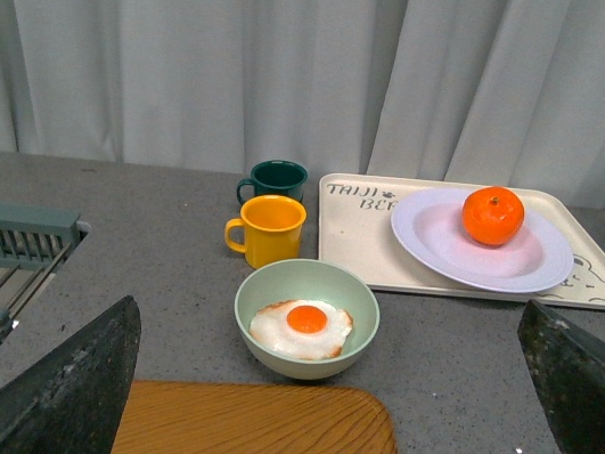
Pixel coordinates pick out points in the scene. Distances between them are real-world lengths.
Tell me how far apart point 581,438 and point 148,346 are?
16.35 inches

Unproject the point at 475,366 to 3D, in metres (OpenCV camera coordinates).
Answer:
(0.170, 0.137, 0.452)

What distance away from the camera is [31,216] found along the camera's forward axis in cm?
60.1

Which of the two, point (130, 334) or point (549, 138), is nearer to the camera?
point (130, 334)

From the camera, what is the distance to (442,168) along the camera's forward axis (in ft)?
2.436

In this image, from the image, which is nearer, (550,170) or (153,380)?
(153,380)

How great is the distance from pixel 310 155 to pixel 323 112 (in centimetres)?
7.5

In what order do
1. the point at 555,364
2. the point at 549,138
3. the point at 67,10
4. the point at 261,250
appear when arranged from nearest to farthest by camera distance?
1. the point at 555,364
2. the point at 261,250
3. the point at 67,10
4. the point at 549,138

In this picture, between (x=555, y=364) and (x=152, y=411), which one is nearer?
(x=555, y=364)

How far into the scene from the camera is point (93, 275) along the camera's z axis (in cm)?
52.2

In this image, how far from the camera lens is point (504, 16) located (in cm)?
59.9

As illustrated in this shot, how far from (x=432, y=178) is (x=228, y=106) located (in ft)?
1.137

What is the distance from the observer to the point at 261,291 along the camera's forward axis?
46.1 centimetres

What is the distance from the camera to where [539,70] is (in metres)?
0.632

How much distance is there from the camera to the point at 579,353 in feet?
0.273

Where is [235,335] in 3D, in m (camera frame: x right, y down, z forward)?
(-0.068, 0.110, 0.458)

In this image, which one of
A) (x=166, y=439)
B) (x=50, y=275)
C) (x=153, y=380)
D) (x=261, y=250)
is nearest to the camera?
(x=166, y=439)

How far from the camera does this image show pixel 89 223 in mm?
612

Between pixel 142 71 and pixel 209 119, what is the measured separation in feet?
0.391

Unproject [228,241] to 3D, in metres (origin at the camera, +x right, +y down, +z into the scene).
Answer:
(-0.090, 0.017, 0.547)

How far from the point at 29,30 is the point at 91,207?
270mm

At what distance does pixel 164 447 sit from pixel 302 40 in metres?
0.535

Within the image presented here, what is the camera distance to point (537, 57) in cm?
62.3
